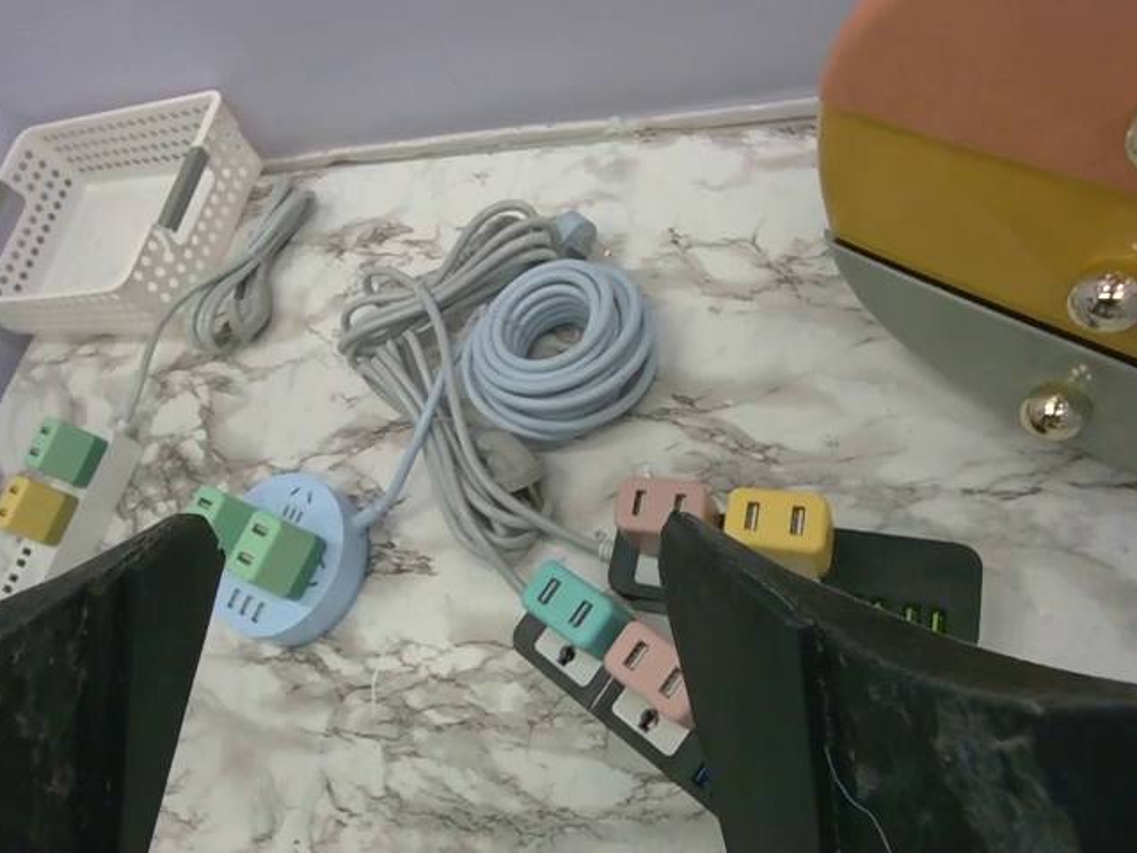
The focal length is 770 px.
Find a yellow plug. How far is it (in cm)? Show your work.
Pixel: (34, 507)
Edges: (23, 537), (45, 483)
Size in pixels = √((45 − 23)² + (537 − 483)²) = 58 px
True size ≈ 4.3 cm
Distance from the camera = focal length × true size / size in pixels = 770 × 4.3 / 58 = 57.1 cm
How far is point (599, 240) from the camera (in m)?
0.519
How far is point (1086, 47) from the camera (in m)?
0.209
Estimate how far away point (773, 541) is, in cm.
31.7
